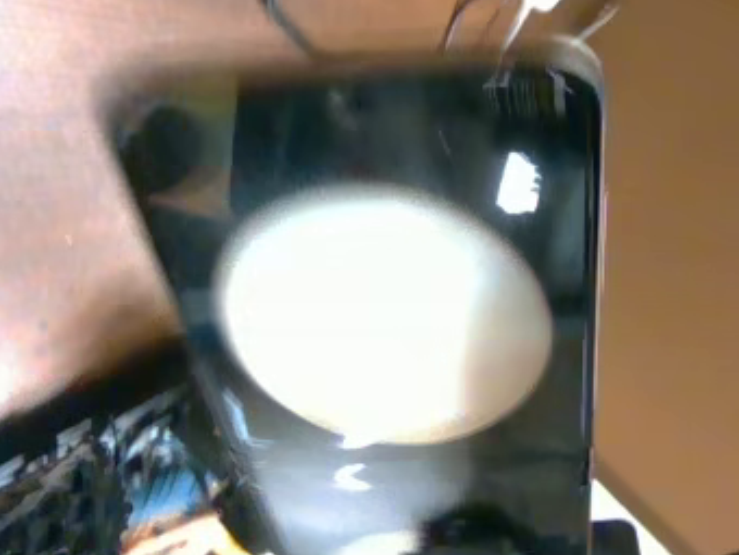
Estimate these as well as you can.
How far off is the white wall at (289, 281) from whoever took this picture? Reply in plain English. I can't tell, because I don't see any white wall.
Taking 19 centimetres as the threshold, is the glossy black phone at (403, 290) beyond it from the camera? nope
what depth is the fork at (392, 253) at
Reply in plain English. No fork in view, so I can't say.
